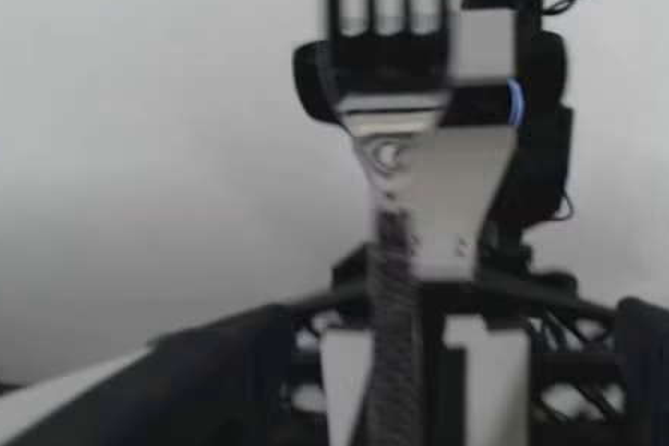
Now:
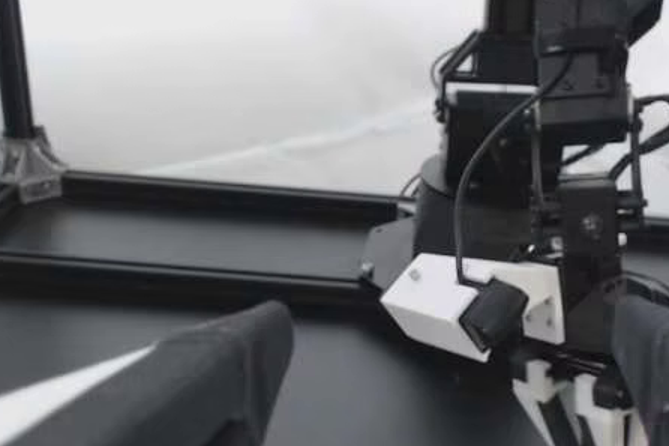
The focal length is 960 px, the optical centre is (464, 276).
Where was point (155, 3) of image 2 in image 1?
[106, 212]
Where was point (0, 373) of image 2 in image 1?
out of view
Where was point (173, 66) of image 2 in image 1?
[121, 276]
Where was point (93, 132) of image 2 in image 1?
[30, 343]
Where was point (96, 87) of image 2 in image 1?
[37, 296]
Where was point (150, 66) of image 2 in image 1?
[97, 275]
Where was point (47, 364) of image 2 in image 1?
out of view
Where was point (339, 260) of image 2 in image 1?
out of view
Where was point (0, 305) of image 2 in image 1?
out of view
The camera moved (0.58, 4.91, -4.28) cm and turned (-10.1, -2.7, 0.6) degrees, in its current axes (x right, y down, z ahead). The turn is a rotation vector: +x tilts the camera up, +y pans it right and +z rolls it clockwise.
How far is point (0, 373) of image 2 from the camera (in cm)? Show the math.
In image 1: out of view, so can't triangulate
Depth ≈ 61.5 cm
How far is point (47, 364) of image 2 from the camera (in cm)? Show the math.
In image 1: out of view, so can't triangulate
Depth ≈ 62.9 cm
